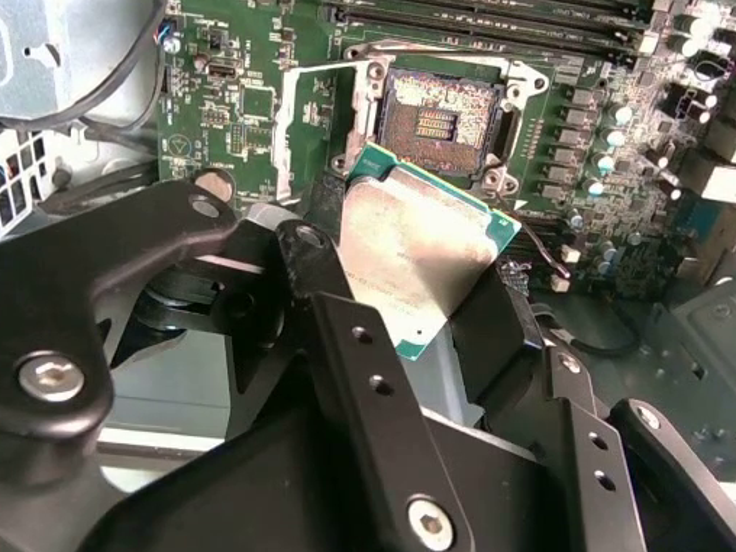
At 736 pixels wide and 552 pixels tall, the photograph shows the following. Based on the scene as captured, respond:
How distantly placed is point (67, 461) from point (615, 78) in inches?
11.74

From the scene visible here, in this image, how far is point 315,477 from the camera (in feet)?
0.233

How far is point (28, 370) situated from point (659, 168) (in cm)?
32.4

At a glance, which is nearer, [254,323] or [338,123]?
[254,323]

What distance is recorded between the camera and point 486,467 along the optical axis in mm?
84

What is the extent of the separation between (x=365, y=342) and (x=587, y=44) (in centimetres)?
24.6

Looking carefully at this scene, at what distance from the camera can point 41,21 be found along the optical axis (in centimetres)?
19.5

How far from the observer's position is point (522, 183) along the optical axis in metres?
0.315

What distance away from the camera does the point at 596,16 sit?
10.57 inches

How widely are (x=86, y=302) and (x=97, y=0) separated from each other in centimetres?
25.7

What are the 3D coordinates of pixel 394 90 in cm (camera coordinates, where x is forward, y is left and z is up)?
(28.5, -1.3, 9.2)

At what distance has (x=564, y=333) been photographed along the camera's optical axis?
31.8cm

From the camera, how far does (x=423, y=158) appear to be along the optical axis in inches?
11.98

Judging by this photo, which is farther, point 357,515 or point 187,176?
point 187,176

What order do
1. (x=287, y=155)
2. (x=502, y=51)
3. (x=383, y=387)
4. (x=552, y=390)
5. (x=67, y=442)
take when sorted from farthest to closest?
(x=287, y=155) > (x=502, y=51) > (x=552, y=390) > (x=383, y=387) > (x=67, y=442)

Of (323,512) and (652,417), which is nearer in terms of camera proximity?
(323,512)

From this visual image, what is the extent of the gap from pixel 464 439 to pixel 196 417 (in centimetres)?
15.3

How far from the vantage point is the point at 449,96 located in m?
0.288

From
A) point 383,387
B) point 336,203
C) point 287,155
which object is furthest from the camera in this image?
point 287,155

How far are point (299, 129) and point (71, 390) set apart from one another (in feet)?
0.822

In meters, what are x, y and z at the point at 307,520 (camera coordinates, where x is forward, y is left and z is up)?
(0.065, 0.007, -0.028)

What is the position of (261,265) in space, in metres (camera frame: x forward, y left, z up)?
(0.113, 0.021, 0.002)

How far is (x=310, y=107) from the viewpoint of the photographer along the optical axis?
29.3cm
